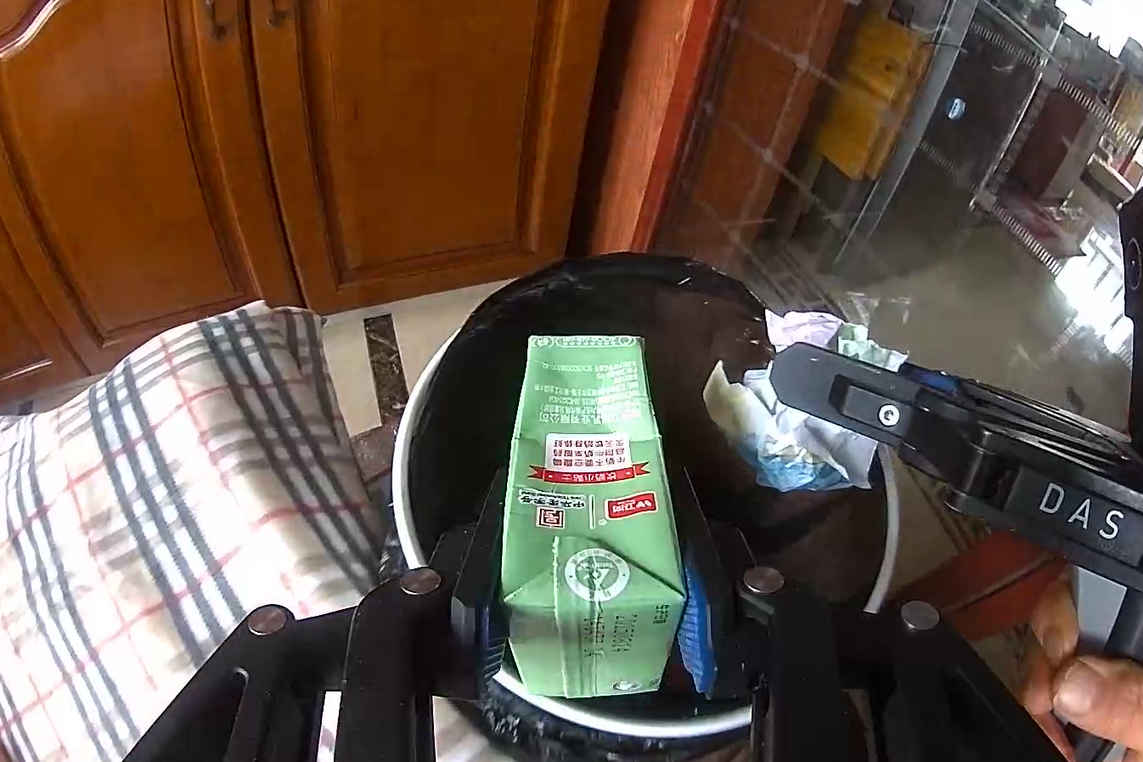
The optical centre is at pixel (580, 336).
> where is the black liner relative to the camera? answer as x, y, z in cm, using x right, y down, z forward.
(-5.5, 3.1, 16.6)
